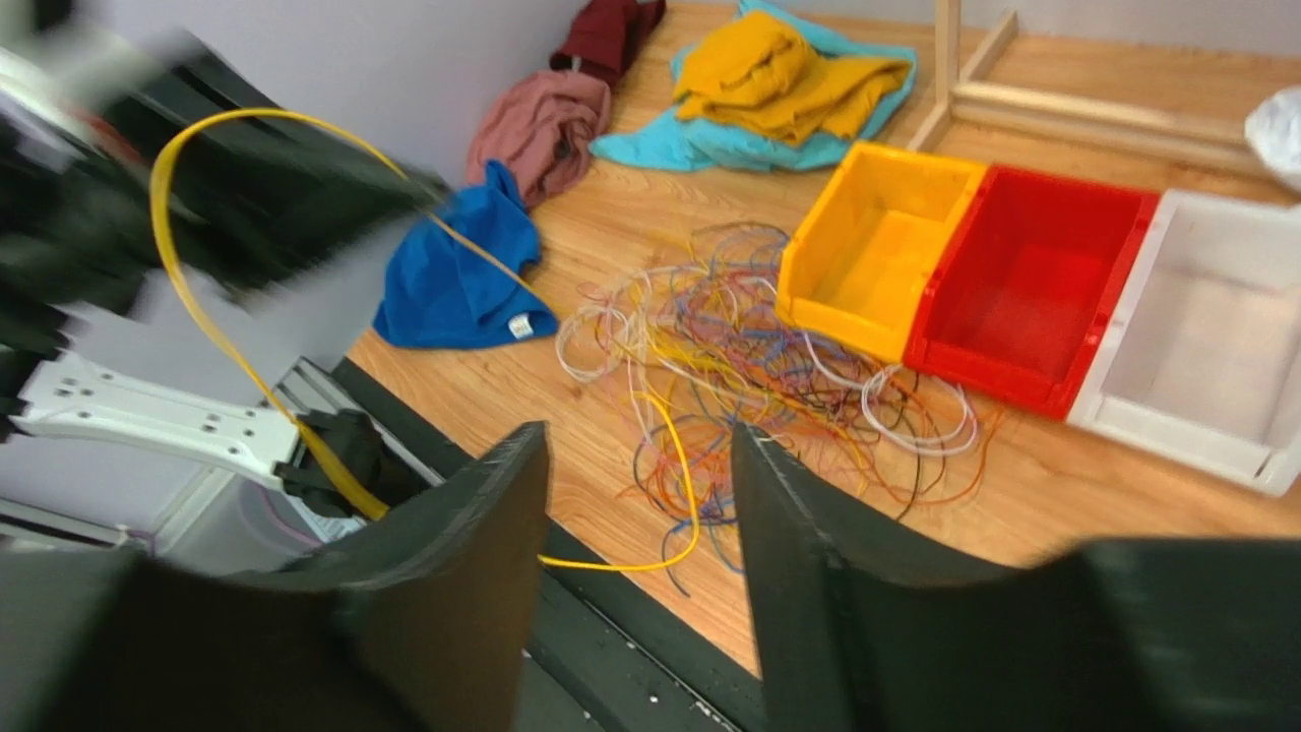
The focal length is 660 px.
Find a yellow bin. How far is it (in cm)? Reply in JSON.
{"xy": [869, 242], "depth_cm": 63.8}
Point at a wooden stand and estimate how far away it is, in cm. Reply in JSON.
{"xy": [1194, 140], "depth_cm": 54.4}
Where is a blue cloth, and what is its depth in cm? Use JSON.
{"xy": [688, 145], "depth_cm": 76.3}
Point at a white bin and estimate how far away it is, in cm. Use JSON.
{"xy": [1190, 392], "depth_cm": 47.4}
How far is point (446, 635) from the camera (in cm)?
7.5
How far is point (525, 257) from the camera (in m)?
0.777
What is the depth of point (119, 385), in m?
0.535
